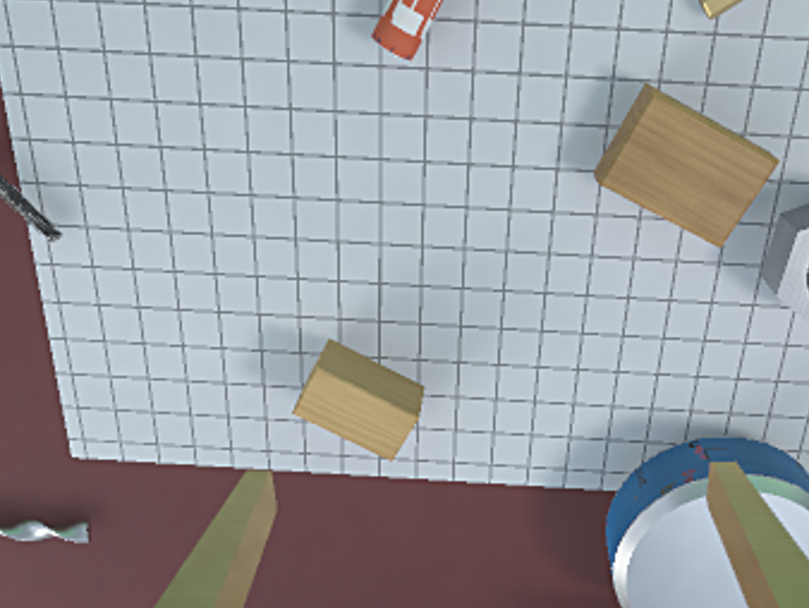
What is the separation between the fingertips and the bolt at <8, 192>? 9.2 inches
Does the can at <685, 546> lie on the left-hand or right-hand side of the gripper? right
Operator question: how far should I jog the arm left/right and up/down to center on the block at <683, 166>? right by 2.4 inches; up by 0.6 inches
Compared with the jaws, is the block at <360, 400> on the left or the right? left
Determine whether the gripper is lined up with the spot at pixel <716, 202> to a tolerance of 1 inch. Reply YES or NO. NO
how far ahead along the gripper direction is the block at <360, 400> 5.9 inches
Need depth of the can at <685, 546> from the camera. 12.4 inches
